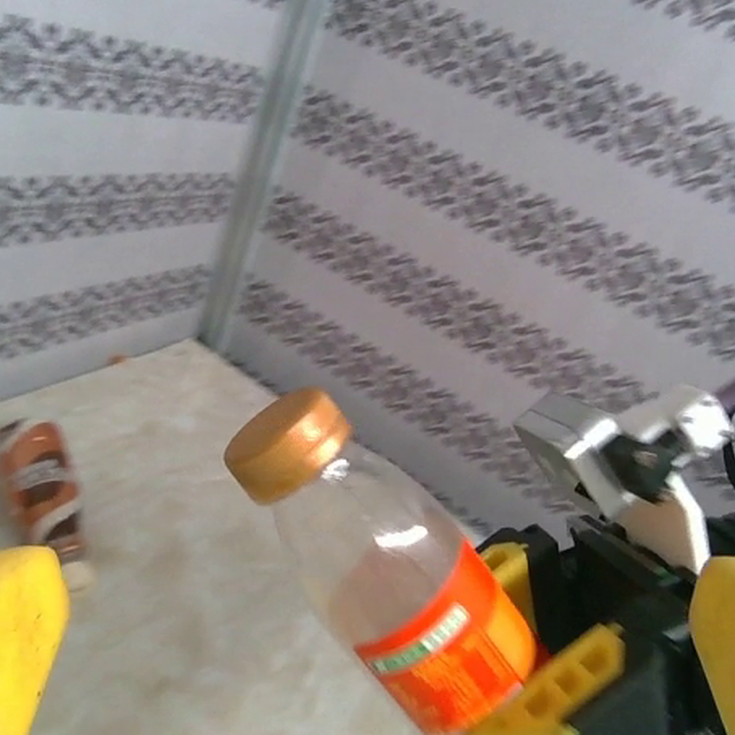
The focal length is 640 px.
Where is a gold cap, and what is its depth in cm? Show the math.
Location: (285, 442)
Endpoints: (239, 482), (338, 408)
Apparent size = sqrt((338 - 239)^2 + (482 - 408)^2) = 124 px
Real size: about 3.9 cm
Depth = focal length * real size / apparent size = 640 * 3.9 / 124 = 20.1 cm
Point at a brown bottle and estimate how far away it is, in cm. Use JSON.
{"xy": [38, 476], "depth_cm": 52.2}
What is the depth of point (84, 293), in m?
0.71
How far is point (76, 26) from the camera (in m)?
0.54
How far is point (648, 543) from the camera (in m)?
0.25
